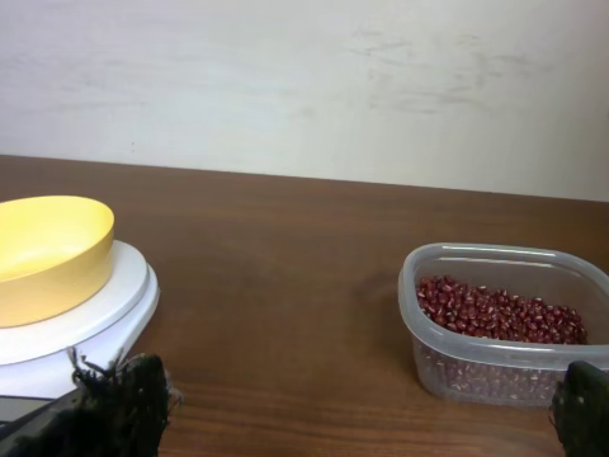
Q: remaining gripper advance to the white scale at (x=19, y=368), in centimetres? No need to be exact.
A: 13 cm
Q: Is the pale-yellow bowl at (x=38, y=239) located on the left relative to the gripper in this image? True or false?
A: True
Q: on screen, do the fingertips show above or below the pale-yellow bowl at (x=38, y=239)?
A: Below
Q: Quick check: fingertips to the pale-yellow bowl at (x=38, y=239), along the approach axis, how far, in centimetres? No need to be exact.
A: 22 cm
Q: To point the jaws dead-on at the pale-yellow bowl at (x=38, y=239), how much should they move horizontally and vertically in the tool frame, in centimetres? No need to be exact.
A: 27 cm left, then 7 cm down
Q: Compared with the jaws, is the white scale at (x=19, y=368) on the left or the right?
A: Left
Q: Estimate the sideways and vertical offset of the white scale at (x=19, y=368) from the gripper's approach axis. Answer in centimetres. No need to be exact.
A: 22 cm left, then 12 cm down
